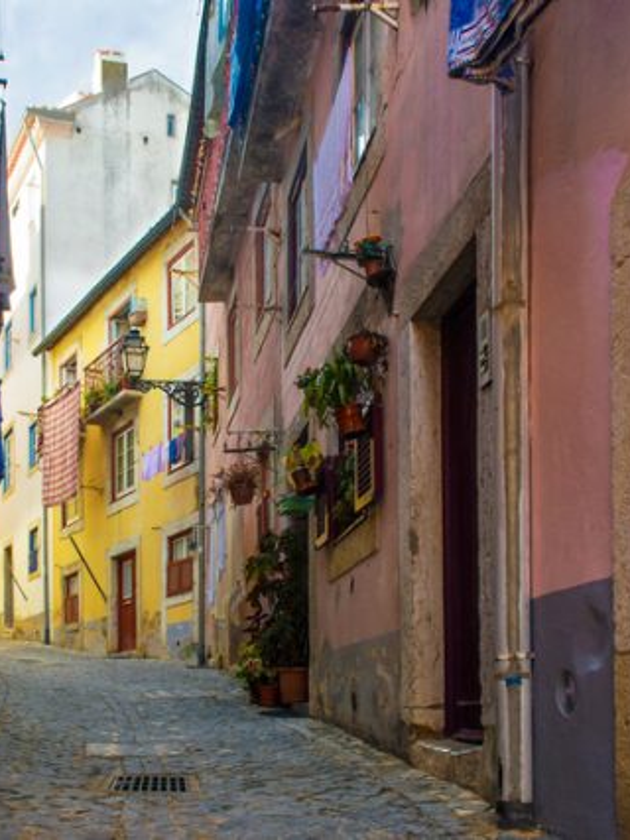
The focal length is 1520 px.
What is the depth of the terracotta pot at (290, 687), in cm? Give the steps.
Edge pixels: (293, 666), (293, 707)
Physical size: about 32.1 cm
Apparent size = 707 - 666 = 41 px
Depth = focal length * physical size / apparent size = 1520 * 32.1 / 41 = 1190.0 cm
